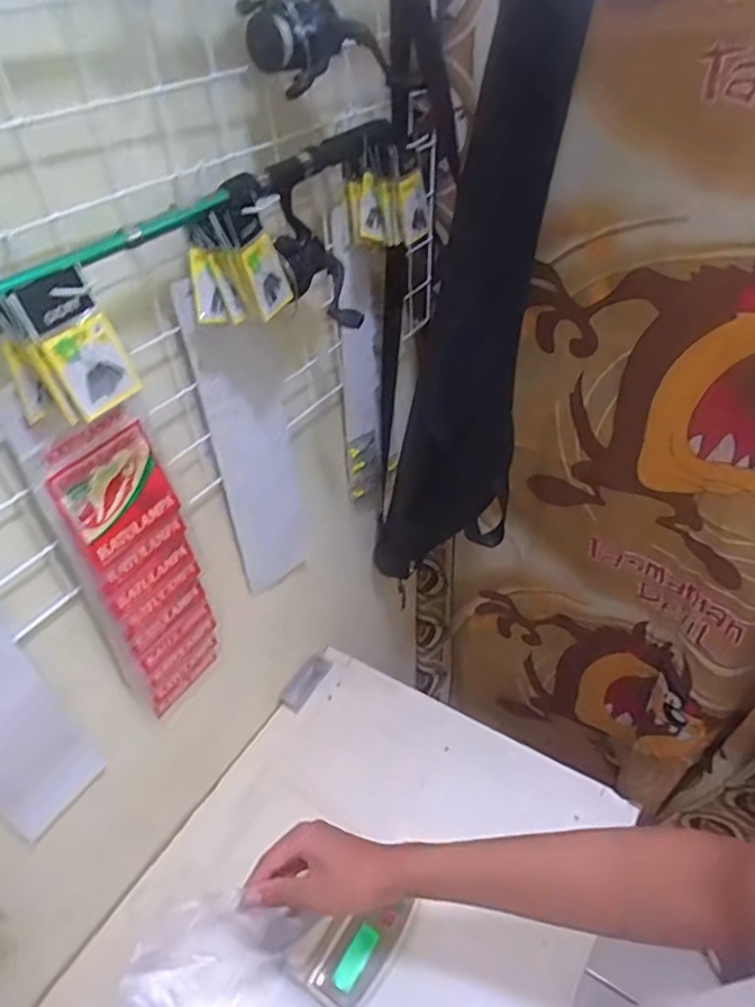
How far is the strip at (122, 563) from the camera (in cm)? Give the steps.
Edges: (79, 430), (196, 682)
Real size ≈ 27.4 cm
Size in the image = √((196 - 79)² + (682 - 430)²) = 278 px
Focal length ≈ 640 px
Depth = focal length × real size / size in the image = 640 × 27.4 / 278 = 63.1 cm
